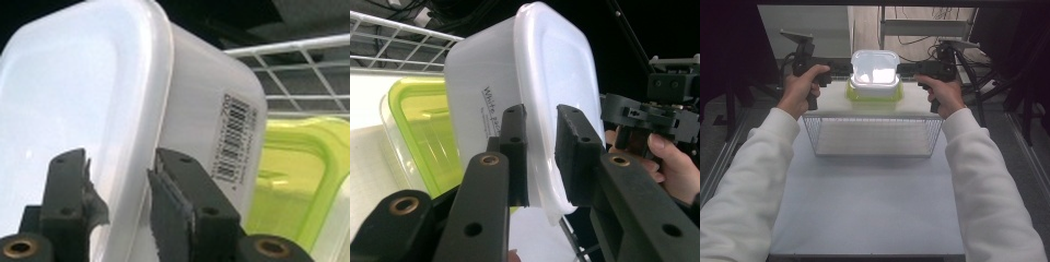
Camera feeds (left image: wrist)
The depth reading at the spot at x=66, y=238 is 6.9 cm.
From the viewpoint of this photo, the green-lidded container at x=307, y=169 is 17.4 cm away.
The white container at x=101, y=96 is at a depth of 12.2 cm.
